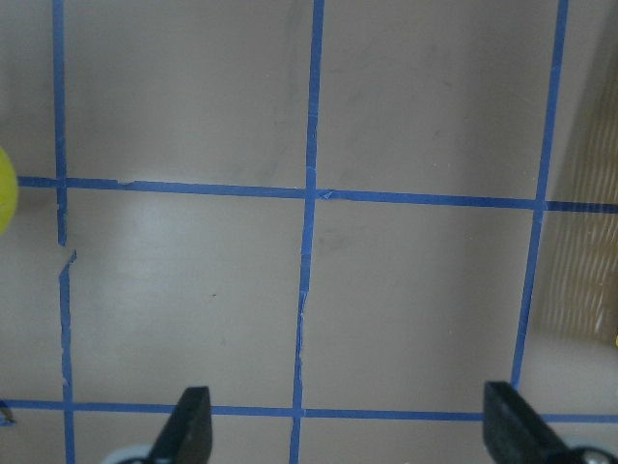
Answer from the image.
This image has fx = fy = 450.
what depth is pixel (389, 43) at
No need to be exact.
About 43 centimeters.
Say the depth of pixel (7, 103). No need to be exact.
About 42 centimeters.
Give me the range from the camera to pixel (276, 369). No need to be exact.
About 48 centimeters.
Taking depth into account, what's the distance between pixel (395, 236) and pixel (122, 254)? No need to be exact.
About 28 centimeters.
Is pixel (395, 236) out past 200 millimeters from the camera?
Yes.
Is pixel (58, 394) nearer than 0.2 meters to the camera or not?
No.
